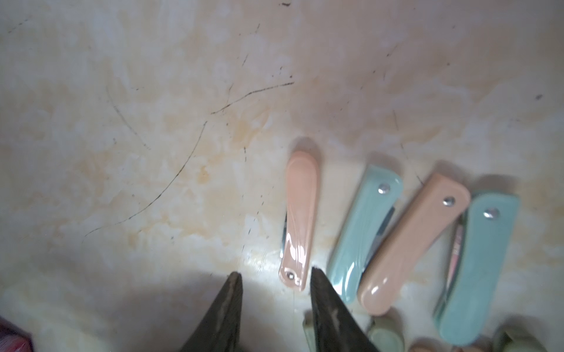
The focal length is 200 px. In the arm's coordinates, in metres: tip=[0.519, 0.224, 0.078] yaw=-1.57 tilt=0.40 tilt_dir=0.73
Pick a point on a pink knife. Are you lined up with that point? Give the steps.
Pink knife: at (300, 213)
Where the gripper would land: (298, 233)
Error right in the image ≈ 0.001 m
Error up in the image ≈ 0.015 m
Image right, in the arm's axes = (cos(yaw), sin(yaw)) = (cos(-1.57), sin(-1.57)) = (0.001, -1.000)
Image up, in the arm's axes = (-sin(yaw), cos(yaw)) = (1.000, 0.001)
Move = error right × image right + error up × image up = 0.001 × (0.001, -1.000) + 0.015 × (1.000, 0.001) = (0.015, -0.001) m
Target = tip + move = (0.519, 0.224) + (0.015, -0.001) = (0.534, 0.223) m
Distance to move = √(0.015² + (-0.001)²) = 0.015 m
Lined up (within 0.02 m)? 0.015 < 0.02, so yes
